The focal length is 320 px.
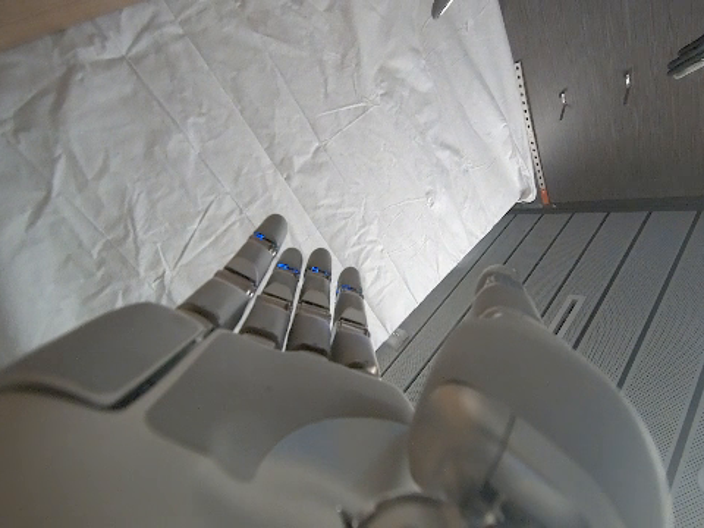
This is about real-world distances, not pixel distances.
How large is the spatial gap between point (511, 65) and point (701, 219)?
1266 millimetres

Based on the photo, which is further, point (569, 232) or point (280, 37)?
point (569, 232)

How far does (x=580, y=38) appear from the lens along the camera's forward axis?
1542mm

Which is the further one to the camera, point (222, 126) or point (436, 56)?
point (436, 56)

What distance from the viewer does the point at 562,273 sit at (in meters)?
1.689

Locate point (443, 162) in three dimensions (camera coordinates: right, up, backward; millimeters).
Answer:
(268, 273, -943)

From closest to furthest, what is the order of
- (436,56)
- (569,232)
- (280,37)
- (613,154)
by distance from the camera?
(280,37)
(436,56)
(613,154)
(569,232)

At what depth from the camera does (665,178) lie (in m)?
1.585

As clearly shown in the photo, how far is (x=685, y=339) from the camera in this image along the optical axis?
3.716ft

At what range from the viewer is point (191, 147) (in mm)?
611

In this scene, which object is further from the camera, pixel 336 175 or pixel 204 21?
pixel 336 175

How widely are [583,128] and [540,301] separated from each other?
914 mm

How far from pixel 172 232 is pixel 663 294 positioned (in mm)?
1776

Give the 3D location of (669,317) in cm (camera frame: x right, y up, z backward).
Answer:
(123.8, -19.4, -122.4)

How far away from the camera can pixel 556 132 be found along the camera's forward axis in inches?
73.63

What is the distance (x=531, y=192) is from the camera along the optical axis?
1.175m

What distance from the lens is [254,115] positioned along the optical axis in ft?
2.193

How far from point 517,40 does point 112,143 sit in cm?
198.2

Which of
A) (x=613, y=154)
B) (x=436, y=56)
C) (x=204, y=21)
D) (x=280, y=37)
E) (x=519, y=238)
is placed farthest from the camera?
(x=519, y=238)

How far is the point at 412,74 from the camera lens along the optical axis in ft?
2.814

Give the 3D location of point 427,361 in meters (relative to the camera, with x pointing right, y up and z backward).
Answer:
(0.404, -0.480, -1.702)

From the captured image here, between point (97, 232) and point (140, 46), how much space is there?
0.296 metres

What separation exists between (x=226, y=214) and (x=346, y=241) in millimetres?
283
